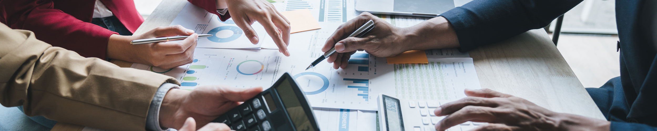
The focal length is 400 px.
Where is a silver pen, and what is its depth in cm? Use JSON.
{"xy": [164, 39], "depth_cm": 67.1}
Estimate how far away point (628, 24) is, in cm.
61.2
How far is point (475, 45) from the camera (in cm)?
69.3
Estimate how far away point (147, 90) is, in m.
0.545
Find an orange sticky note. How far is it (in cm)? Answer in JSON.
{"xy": [409, 58], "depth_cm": 68.7}
